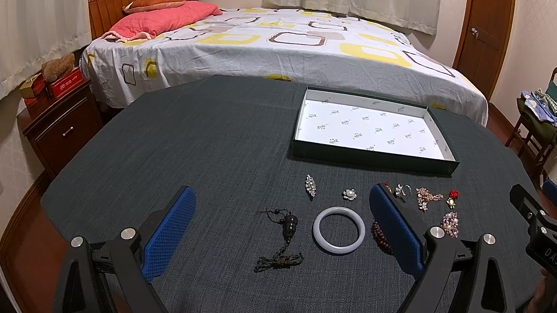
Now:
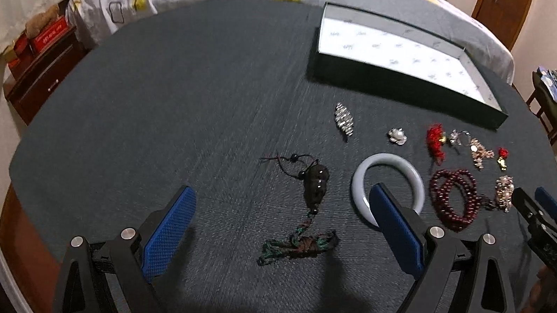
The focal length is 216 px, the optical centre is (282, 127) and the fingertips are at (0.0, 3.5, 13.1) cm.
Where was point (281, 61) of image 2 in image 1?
[271, 142]
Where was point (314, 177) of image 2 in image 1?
[288, 222]
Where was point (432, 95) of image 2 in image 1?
[384, 161]
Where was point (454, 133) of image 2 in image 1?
[399, 187]
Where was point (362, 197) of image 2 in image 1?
[319, 235]
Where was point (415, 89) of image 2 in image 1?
[369, 159]
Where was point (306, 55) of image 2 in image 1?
[289, 136]
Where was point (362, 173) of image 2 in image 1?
[319, 220]
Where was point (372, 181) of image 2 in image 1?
[327, 225]
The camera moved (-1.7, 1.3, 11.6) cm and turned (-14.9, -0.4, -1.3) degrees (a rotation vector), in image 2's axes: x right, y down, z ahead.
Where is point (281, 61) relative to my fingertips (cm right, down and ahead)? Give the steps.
In image 1: (271, 142)
Lens distortion: too large to triangulate
Depth by eye ~ 27.4 cm
Right of the camera ~ -0.2 cm
Down from the camera ~ -8.6 cm
Offset = (right, down, depth) - fingertips = (-0.2, -8.6, 27.4) - (0.0, 3.5, 13.1) = (-0.2, -12.1, 14.3) cm
Between the fingers? no
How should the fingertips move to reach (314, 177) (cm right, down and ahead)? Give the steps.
In image 1: (288, 222)
Lens distortion: small
Corrected for the turn = (288, 222) rotated by (14.9, 0.4, 1.3) degrees = (288, 161)
Shift in x = 288 - 314 = -26 px
Pixels from centre = 288 - 282 = 6 px
Depth = (focal length * move right - pixels from centre * move ahead) / shift = (216 * (-1.7) - 6 * 11.6) / (-26) = (-367.2 - 69.6) / (-26) = -436.8 / (-26) = 16.8 cm
Right of the camera = (x - centre x) * depth / focal length = (314 - 282) * 16.8 / 216 = 2.5 cm
Down from the camera = (y - centre y) * depth / focal length = (177 - 127) * 16.8 / 216 = 3.9 cm
Offset = (right, down, depth) - fingertips = (2.5, 3.9, 16.8) - (0.0, 3.5, 13.1) = (2.5, 0.4, 3.7) cm
Between the fingers? no
